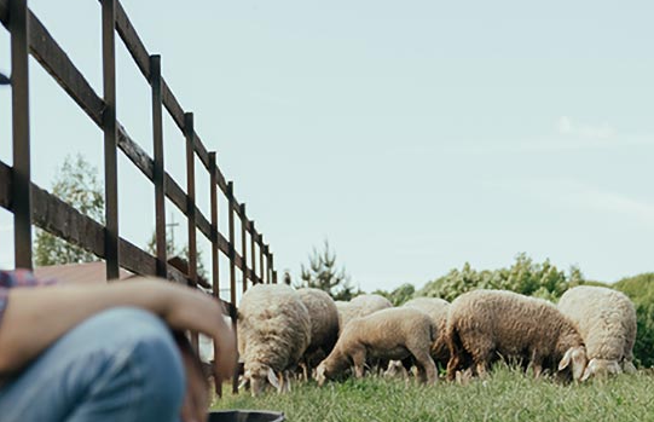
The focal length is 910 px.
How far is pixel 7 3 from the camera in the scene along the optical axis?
12.1ft

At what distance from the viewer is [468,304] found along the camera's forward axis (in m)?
11.5

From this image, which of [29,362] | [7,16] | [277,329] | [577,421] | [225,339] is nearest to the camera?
[29,362]

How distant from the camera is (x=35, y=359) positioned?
5.39 feet

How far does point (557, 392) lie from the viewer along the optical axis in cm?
632

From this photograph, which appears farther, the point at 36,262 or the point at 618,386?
the point at 36,262

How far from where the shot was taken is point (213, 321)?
5.84 ft

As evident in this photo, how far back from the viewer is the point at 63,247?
108 ft

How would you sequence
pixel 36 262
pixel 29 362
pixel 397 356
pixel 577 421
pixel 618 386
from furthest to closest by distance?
pixel 36 262 > pixel 397 356 > pixel 618 386 > pixel 577 421 > pixel 29 362

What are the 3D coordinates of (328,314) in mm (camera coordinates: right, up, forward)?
(16, -1385, 12089)

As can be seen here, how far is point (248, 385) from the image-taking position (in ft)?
31.5

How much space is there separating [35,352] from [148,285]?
0.84 ft

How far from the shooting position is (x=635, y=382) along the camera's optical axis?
7.60 m

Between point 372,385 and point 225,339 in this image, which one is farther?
point 372,385

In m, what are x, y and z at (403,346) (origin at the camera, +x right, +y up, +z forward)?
(0.93, -1.65, 11.05)

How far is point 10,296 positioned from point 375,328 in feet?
31.4

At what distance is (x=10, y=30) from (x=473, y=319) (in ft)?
28.0

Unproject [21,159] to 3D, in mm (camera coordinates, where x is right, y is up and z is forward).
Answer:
(-1204, 203, 3611)

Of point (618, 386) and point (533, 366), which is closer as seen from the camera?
point (618, 386)

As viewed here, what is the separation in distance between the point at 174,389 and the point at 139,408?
0.08 meters

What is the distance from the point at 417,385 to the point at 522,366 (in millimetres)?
3803

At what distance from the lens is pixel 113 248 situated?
4808 mm

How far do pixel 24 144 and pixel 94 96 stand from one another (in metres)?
1.20
